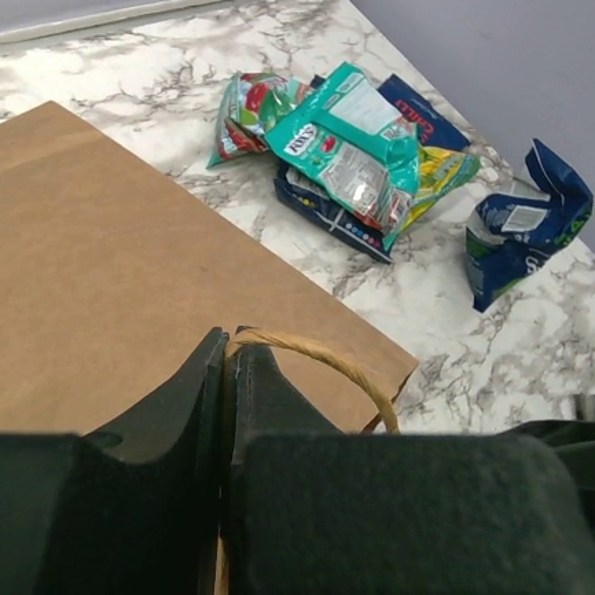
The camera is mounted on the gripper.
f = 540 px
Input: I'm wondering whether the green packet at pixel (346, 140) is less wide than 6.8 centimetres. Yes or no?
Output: no
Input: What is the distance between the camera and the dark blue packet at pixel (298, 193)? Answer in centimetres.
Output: It's 52.6 centimetres away.
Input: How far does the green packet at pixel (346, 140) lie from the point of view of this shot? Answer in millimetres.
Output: About 513 millimetres from the camera.
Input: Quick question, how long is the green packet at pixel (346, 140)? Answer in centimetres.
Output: It comes to about 14.9 centimetres.
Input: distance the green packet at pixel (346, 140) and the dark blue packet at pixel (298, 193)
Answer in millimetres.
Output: roughly 67 millimetres
